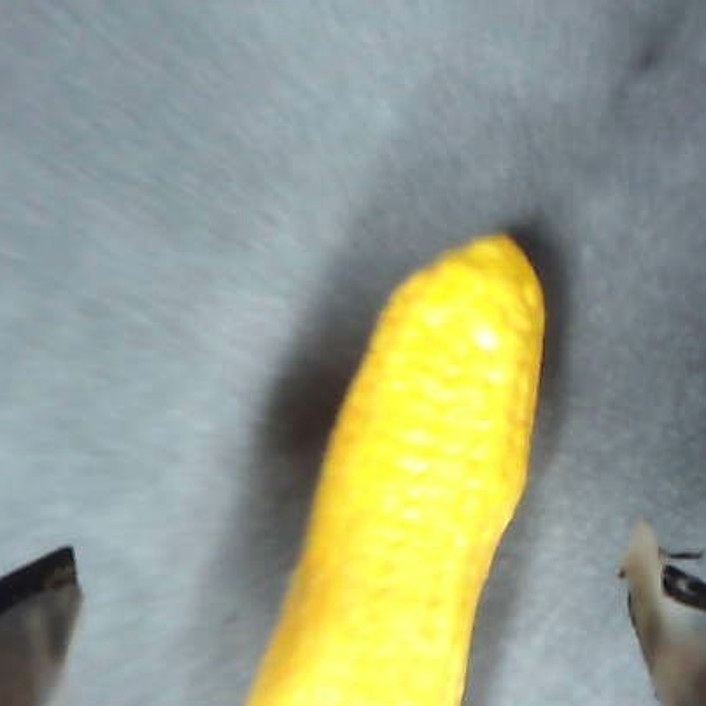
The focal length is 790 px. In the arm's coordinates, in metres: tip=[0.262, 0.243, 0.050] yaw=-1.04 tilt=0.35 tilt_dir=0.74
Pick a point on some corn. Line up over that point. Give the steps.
Corn: at (410, 528)
Spot straight below the gripper: (364, 561)
Offset right in the image: about 0.008 m
Offset up in the image: about 0.006 m
Image right, in the arm's axes = (cos(yaw), sin(yaw)) = (cos(-1.04), sin(-1.04)) = (0.506, -0.862)
Image up, in the arm's axes = (-sin(yaw), cos(yaw)) = (0.862, 0.506)
Move = offset right * image right + offset up * image up = 0.008 * (0.506, -0.862) + 0.006 * (0.862, 0.506) = (0.009, -0.004) m
New position = tip + move = (0.262, 0.243) + (0.009, -0.004) = (0.271, 0.239) m
Length of the move = sqrt(0.009^2 + (-0.004)^2) = 0.010 m
Lined up to begin with (within 0.02 m)? 0.010 < 0.02, so yes
